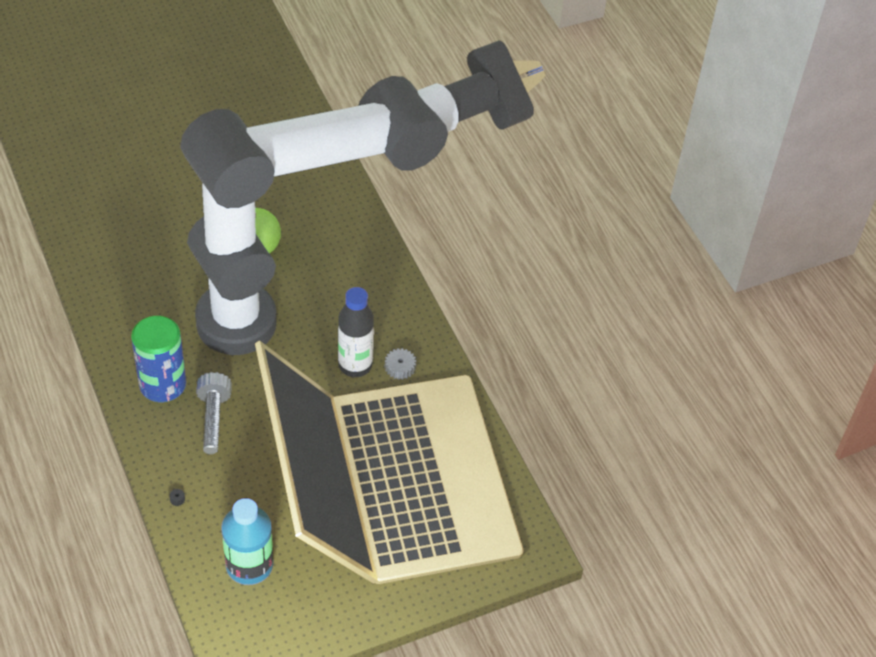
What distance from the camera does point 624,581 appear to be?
3.234 meters

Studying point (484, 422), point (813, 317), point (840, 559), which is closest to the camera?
point (484, 422)

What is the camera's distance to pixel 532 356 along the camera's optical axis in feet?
11.697

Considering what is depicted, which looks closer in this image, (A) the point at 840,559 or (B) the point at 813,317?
(A) the point at 840,559

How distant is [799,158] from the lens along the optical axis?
3389 mm

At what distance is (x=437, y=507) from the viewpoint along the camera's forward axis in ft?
7.240

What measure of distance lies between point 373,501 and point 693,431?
4.613 ft

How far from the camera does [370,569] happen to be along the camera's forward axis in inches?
83.86

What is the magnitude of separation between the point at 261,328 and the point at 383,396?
20.4cm

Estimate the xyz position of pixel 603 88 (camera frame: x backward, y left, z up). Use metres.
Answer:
(-4.092, -0.416, 0.603)

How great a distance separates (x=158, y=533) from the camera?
217.6cm

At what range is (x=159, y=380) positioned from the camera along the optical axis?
225.8cm

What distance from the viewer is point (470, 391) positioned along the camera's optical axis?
2330mm

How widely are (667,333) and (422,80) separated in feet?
3.119

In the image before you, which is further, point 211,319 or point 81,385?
point 81,385

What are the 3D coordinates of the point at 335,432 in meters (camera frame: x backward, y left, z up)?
(-2.251, 0.142, -0.144)

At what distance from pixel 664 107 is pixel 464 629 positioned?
5.054 feet
